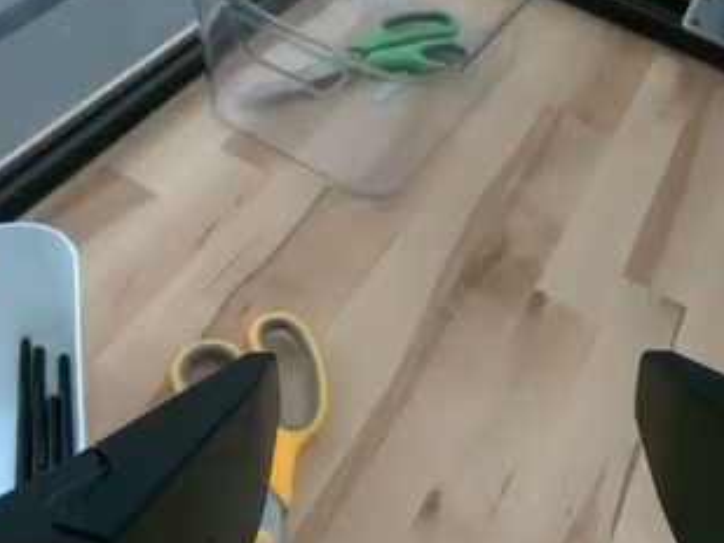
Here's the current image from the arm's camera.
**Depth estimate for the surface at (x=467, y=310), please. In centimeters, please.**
I'd estimate 44.0 cm.

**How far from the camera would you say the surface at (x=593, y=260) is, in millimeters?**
Approximately 477 mm.

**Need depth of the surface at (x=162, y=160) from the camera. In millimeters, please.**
About 479 mm.

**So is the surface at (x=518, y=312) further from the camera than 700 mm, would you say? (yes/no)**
No

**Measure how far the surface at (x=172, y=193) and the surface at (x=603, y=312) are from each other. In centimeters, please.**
~27.0 cm

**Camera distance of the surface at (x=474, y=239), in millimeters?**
Approximately 475 mm.

